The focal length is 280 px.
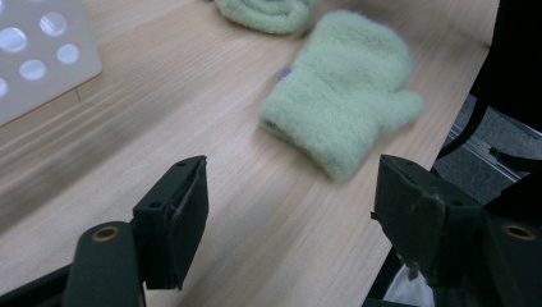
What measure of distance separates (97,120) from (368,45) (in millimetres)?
157

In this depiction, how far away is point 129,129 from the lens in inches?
5.27

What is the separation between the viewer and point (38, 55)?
11.1 cm

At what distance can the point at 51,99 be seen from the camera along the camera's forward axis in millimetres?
129

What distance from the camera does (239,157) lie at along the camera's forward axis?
0.141m

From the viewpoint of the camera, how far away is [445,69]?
21.9 centimetres

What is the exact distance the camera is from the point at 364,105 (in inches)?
6.03

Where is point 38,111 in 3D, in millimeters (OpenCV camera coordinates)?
(-107, -19, 127)

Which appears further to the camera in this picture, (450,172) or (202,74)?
(450,172)

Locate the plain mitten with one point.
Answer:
(341, 101)

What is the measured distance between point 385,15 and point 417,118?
0.353 ft

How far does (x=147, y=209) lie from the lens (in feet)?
0.211

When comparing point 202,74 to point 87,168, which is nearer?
point 87,168

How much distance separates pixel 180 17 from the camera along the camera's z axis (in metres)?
0.179

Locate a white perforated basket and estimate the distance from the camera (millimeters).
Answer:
(38, 51), 110 millimeters

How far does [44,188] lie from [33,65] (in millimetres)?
50

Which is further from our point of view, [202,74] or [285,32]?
[285,32]

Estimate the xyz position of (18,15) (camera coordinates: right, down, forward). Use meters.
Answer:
(-0.087, -0.048, 0.096)

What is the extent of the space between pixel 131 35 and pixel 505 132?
1477 mm
